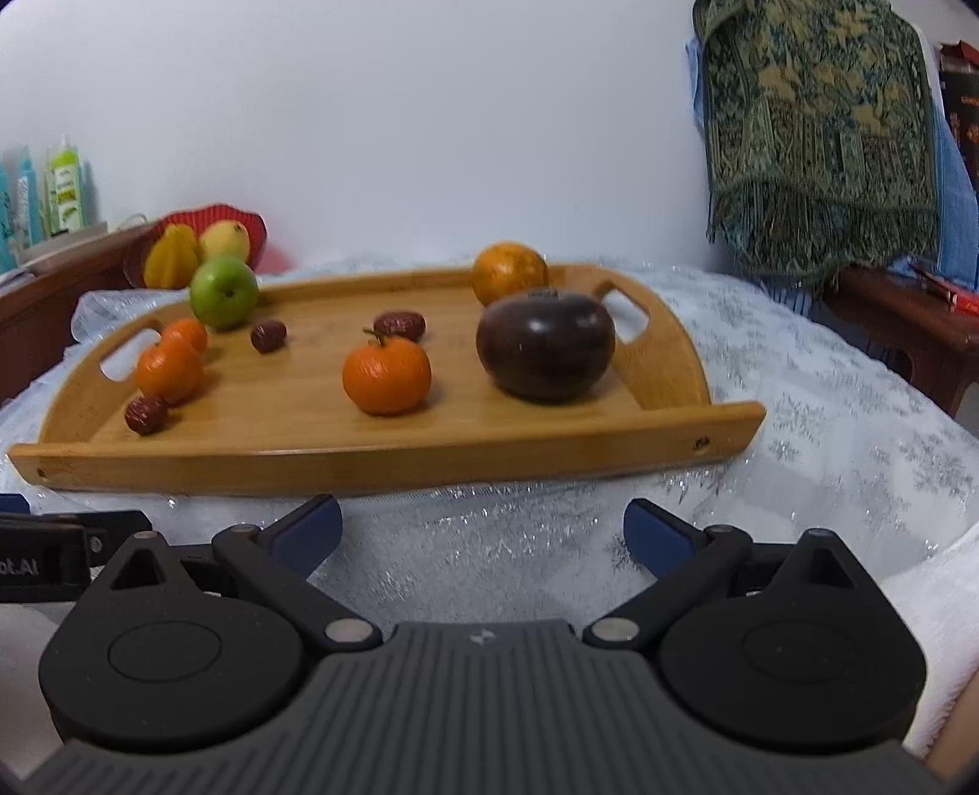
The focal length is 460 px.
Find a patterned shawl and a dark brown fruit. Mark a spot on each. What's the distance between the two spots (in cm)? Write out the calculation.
Patterned shawl: pixel (817, 98), depth ≈ 47.9 cm
Dark brown fruit: pixel (545, 343), depth ≈ 19.0 cm
Offset across the image ≈ 69.8 cm
Depth offset = 47.9 − 19.0 = 28.9 cm
Distance = √(offset across the image² + depth offset²) = √(69.8² + 28.9²) = 75.5 cm
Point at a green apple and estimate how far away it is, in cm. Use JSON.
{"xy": [222, 285], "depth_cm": 29.7}
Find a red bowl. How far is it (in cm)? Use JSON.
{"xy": [256, 230], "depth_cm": 55.9}
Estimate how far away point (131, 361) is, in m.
0.269
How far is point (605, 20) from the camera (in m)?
0.525
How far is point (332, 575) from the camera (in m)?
0.137
